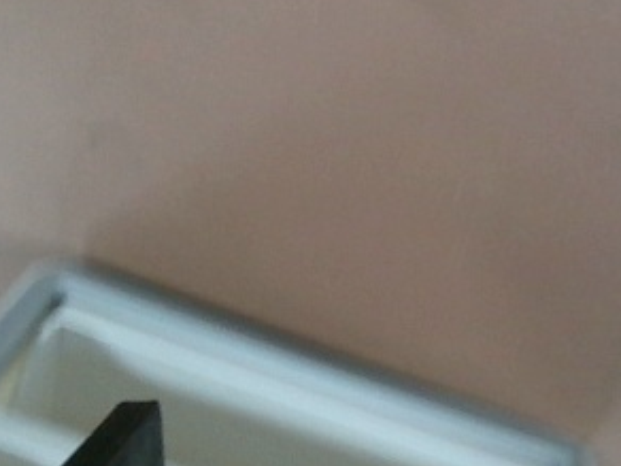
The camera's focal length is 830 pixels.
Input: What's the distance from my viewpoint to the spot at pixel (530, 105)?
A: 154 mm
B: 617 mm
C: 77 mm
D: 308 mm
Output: D
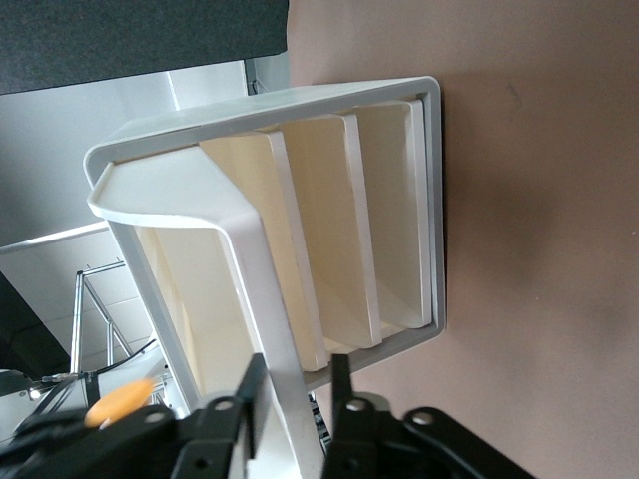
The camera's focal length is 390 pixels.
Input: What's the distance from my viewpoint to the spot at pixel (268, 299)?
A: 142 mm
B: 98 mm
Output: A
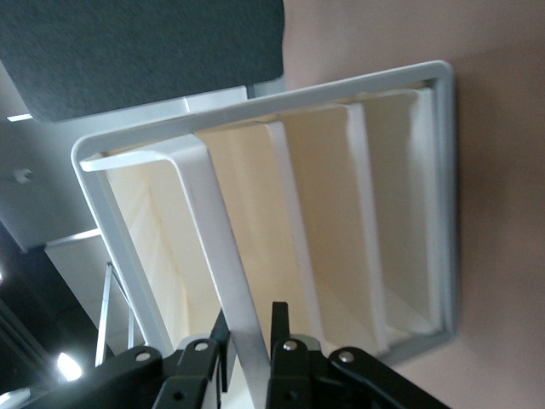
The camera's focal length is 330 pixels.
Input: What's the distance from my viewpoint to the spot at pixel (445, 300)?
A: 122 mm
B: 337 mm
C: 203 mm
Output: B
